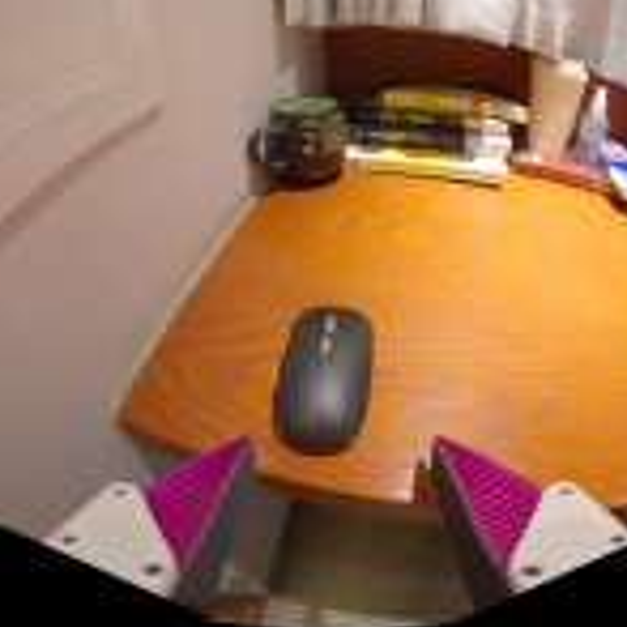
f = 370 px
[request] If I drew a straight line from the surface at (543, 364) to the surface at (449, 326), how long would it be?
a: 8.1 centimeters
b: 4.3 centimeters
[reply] a
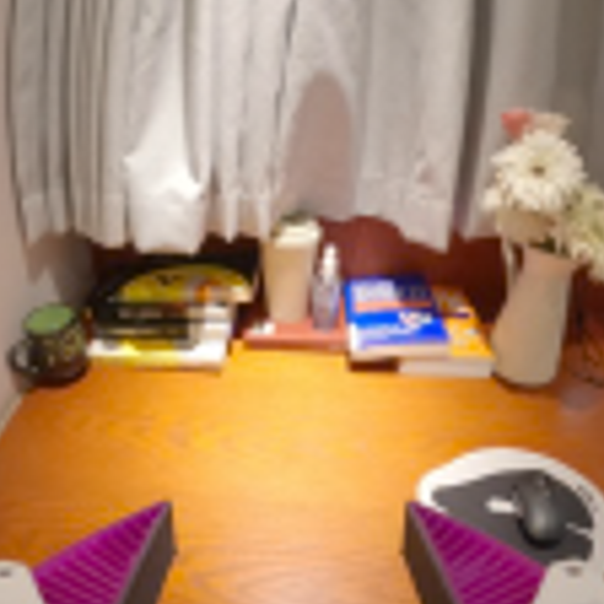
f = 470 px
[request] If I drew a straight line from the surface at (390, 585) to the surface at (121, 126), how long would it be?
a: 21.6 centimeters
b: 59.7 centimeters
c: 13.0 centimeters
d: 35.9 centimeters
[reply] b
